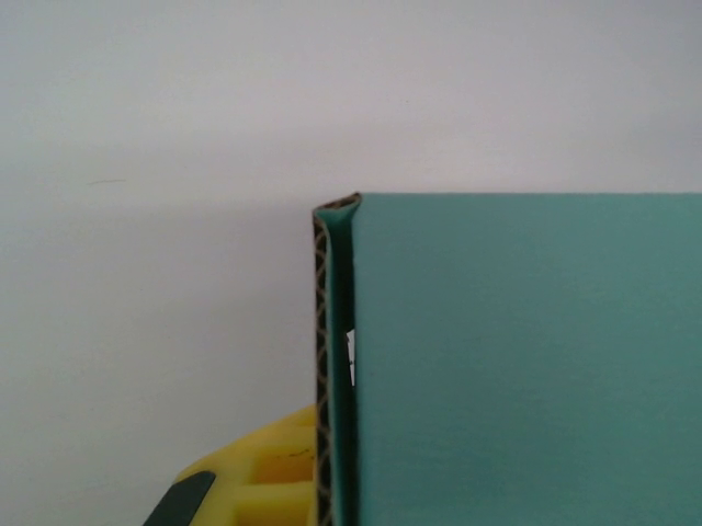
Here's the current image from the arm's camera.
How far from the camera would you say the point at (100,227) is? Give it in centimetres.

Looks like 21.3 centimetres.

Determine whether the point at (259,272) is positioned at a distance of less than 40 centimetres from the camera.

Yes

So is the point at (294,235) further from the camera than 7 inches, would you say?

Yes

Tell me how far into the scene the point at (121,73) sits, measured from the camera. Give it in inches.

Approximately 10.4 inches.

